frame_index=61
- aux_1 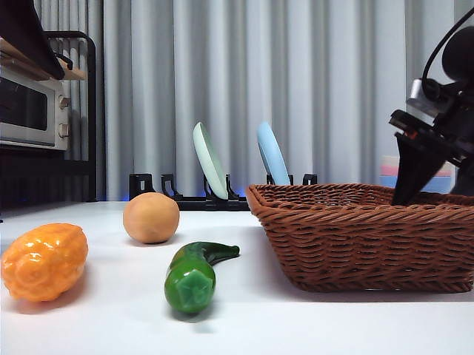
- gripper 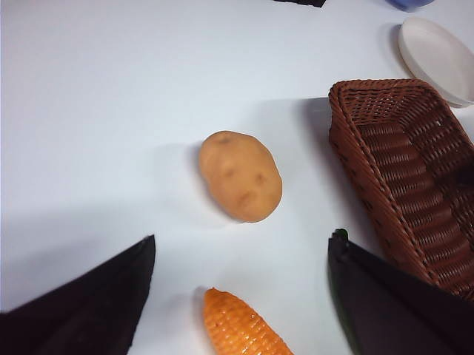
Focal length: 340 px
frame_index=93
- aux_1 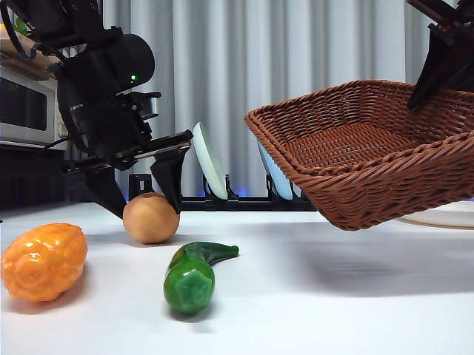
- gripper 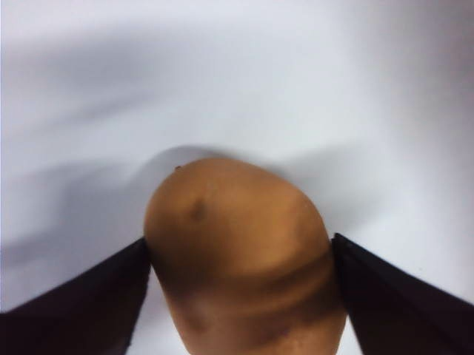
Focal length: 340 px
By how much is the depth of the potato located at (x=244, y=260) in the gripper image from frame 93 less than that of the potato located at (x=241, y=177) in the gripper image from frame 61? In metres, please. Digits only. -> 0.186
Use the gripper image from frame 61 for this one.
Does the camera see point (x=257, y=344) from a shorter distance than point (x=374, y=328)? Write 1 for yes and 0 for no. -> 0
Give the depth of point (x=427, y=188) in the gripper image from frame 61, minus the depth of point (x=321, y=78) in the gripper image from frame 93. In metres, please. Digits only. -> 0.243
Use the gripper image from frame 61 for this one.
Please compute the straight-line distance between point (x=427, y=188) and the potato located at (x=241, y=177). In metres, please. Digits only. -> 0.272
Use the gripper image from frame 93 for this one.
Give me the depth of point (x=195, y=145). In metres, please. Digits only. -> 0.176
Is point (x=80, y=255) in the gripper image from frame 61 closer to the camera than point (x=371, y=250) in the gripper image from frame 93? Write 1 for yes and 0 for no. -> 0
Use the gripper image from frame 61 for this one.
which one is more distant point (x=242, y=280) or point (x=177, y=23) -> point (x=177, y=23)
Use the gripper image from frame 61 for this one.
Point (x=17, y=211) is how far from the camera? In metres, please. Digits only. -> 0.270
